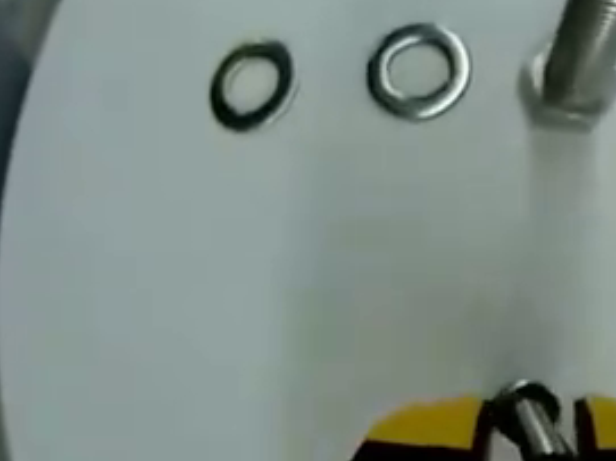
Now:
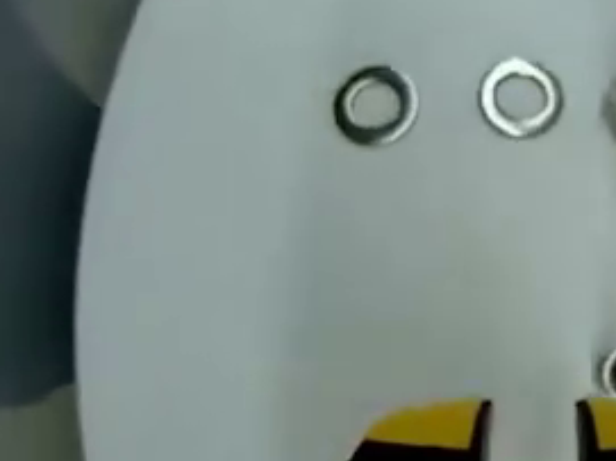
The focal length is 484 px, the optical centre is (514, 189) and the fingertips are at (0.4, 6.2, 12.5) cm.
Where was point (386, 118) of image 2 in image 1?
[262, 97]
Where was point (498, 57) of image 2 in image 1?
[400, 27]
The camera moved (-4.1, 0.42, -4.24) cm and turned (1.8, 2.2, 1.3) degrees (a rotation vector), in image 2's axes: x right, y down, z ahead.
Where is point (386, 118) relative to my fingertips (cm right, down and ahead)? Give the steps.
Same point in image 1: (262, 97)
Lens distortion: too large to triangulate
Estimated depth ≈ 19.0 cm
Right of the camera ≈ -5.2 cm
Down from the camera ≈ -2.9 cm
From the fingertips = (right, down, depth) - fingertips = (-5.2, -2.9, 19.0) - (0.4, 6.2, 12.5) = (-5.6, -9.1, 6.5) cm
Between the fingers? no
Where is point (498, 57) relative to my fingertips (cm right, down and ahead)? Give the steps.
Same point in image 1: (400, 27)
Lens distortion: small
Corrected for the turn = (400, 27) rotated by (-1.8, -2.2, -1.3) degrees = (378, 45)
Parallax in x = 378 - 498 = -120 px
Pixels from centre = 378 - 514 = -136 px
Depth = (focal length * move right - pixels from centre * move ahead) / parallax = (484 * (-4.1) - (-136) * (-4.24)) / (-120) = (-1984.4 - 576.64) / (-120) = -2561.04 / (-120) = 21.3 cm
Right of the camera ≈ -0.7 cm
Down from the camera ≈ -6.0 cm
From the fingertips = (right, down, depth) - fingertips = (-0.7, -6.0, 21.3) - (0.4, 6.2, 12.5) = (-1.1, -12.2, 8.8) cm
Between the fingers? no
